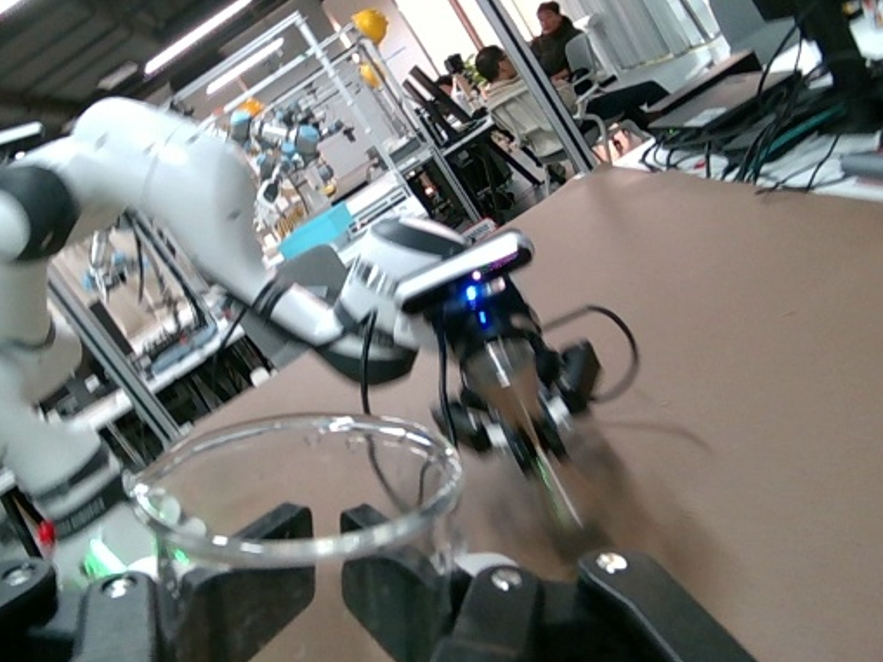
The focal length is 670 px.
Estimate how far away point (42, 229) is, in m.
0.684
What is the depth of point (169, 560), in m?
0.102
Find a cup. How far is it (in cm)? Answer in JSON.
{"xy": [327, 598], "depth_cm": 9.5}
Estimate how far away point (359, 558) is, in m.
0.098
